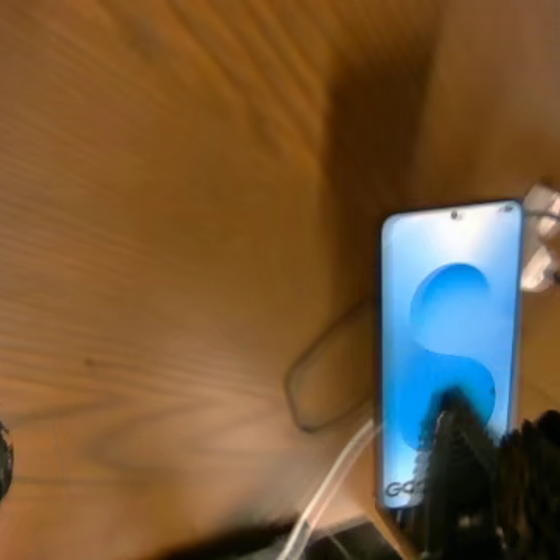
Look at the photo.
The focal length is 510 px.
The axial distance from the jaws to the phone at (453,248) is 14 cm.
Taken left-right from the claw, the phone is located 9 cm to the right.
